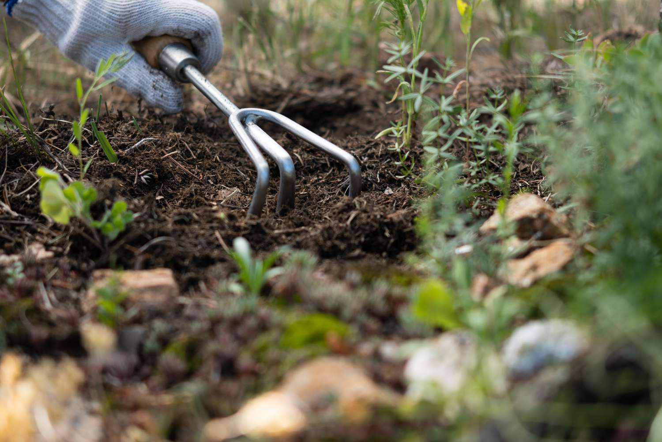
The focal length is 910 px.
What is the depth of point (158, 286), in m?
0.596
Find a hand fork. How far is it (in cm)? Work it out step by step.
Location: (245, 123)
Edge pixels: (145, 38), (356, 195)
Size in the image = sqrt((356 - 145)^2 + (195 - 38)^2) = 263 px
Physical size: about 22.3 cm
Depth = focal length * physical size / size in the image = 910 * 22.3 / 263 = 77.2 cm
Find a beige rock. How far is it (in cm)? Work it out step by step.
Location: (334, 385)
Edge pixels: (287, 375), (383, 397)
Size in the image = sqrt((383 - 287)^2 + (397 - 375)^2) = 98 px
Physical size: about 5.7 cm
Depth = focal length * physical size / size in the image = 910 * 5.7 / 98 = 52.9 cm
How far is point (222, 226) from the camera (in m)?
0.676
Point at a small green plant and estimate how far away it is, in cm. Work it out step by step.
Location: (86, 111)
Edge pixels: (80, 178), (111, 55)
Size in the image = sqrt((111 - 80)^2 + (178 - 55)^2) = 127 px
Physical size: about 9.8 cm
Depth = focal length * physical size / size in the image = 910 * 9.8 / 127 = 70.2 cm
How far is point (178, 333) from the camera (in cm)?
57.1
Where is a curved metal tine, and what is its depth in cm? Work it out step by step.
Location: (312, 140)
Edge pixels: (243, 108), (359, 173)
Size in the image = sqrt((359 - 243)^2 + (173 - 108)^2) = 133 px
Physical size: about 10.9 cm
Depth = focal length * physical size / size in the image = 910 * 10.9 / 133 = 74.6 cm
